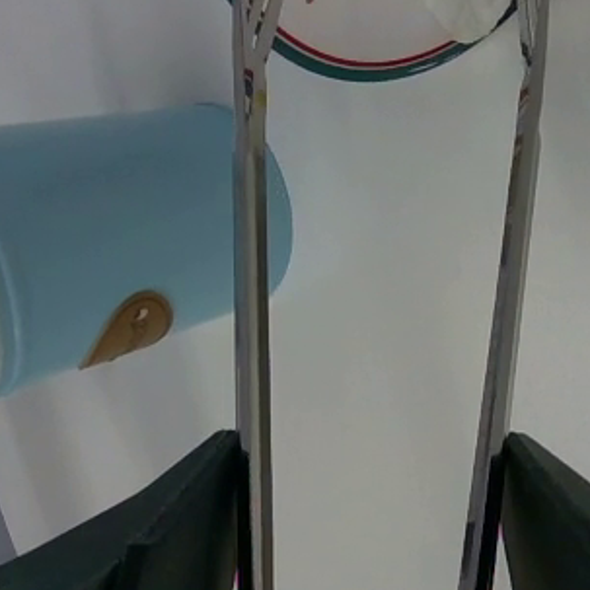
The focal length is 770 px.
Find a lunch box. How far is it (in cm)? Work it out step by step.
Position in the image: (80, 261)
Edges: (31, 122), (55, 372)
Size in the image = √((55 − 31)² + (372 − 122)²) = 251 px
Actual size ≈ 9.9 cm
Distance from the camera = focal length × actual size / size in the image = 770 × 9.9 / 251 = 30.4 cm
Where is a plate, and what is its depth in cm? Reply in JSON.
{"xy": [331, 57], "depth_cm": 28.9}
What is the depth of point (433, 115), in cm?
29.2
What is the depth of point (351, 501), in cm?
39.5
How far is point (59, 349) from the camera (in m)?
0.290
